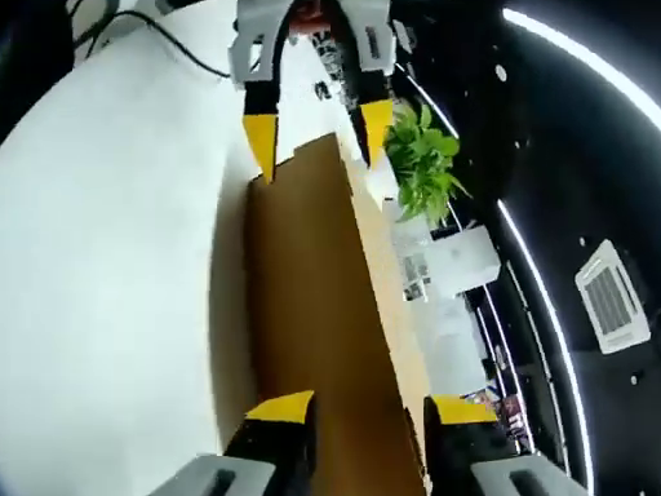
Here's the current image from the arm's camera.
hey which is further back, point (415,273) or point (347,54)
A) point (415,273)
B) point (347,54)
A
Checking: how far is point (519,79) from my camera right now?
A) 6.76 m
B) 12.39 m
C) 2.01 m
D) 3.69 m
C
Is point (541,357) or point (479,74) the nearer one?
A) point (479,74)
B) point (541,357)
A
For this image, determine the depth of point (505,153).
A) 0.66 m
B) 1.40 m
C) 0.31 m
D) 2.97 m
D
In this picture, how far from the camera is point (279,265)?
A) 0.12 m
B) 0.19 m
B
